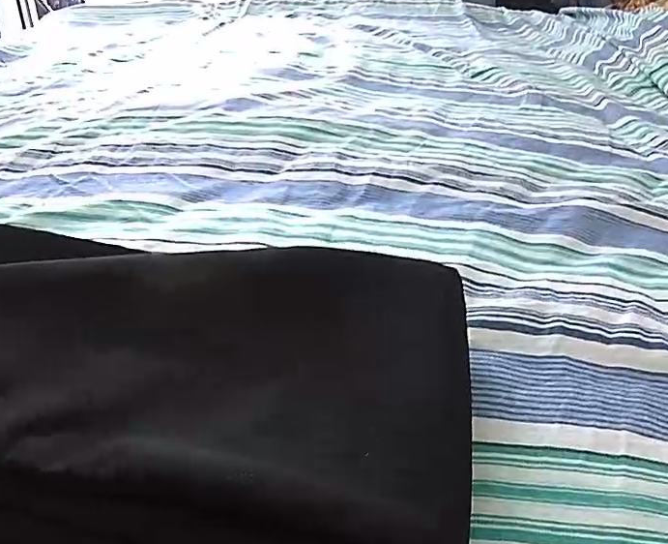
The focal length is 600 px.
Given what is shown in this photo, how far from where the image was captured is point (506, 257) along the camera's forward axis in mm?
378

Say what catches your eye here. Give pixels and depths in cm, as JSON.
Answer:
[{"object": "pants", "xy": [176, 414], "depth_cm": 20.8}, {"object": "striped bed cover", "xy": [659, 434], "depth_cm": 24.1}]

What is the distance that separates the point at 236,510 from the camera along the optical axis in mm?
172

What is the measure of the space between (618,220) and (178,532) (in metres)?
0.42

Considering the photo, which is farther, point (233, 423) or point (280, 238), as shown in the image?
point (280, 238)

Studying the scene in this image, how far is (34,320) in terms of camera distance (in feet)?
0.81

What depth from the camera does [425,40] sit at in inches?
44.64

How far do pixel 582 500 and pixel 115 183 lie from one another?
1.348 ft

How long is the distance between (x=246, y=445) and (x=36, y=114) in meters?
0.65

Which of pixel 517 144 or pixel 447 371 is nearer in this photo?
pixel 447 371

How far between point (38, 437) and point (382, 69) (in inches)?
31.58

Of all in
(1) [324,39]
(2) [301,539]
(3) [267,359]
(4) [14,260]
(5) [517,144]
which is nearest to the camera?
(2) [301,539]

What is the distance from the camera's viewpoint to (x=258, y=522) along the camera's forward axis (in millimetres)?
171

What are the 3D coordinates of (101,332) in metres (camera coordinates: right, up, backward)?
(-0.100, -0.025, -0.242)

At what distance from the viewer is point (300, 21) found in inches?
50.57

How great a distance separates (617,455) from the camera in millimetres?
229

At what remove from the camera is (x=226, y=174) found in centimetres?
48.3

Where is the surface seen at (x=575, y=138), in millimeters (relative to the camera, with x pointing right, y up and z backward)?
(289, 167, -654)
